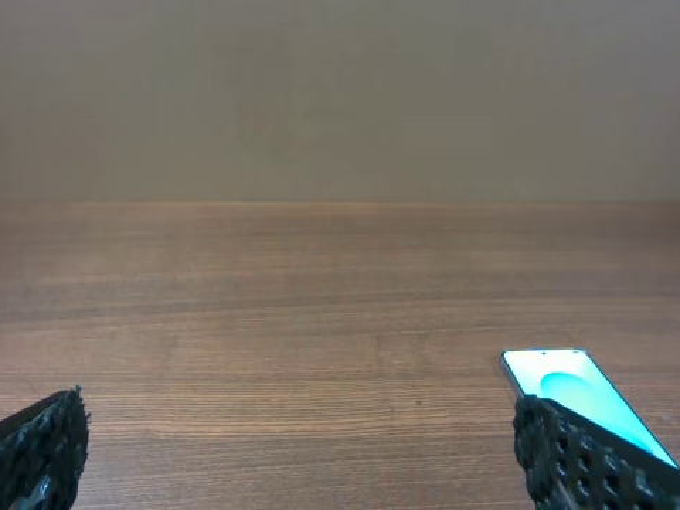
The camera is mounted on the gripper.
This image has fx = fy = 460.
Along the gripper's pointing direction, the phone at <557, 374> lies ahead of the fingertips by 19.7 cm.
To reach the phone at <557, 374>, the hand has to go right.
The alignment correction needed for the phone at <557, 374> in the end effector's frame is 18.4 cm right and 15.8 cm down.
